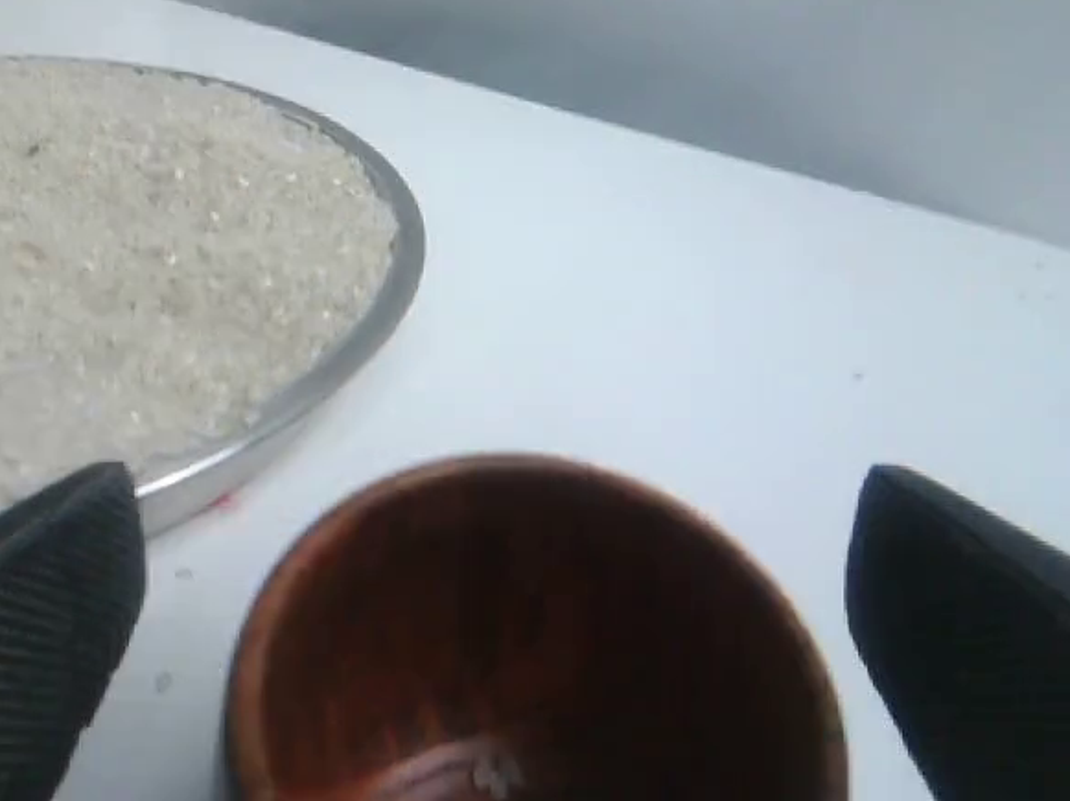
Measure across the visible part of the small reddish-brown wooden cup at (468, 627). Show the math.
Real span ≈ 6.5 cm
Edges: (244, 627), (803, 627)
Span in the image = 803 − 244 = 559 px
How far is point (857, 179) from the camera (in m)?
0.440
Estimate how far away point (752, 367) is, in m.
0.291
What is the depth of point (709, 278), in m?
0.335
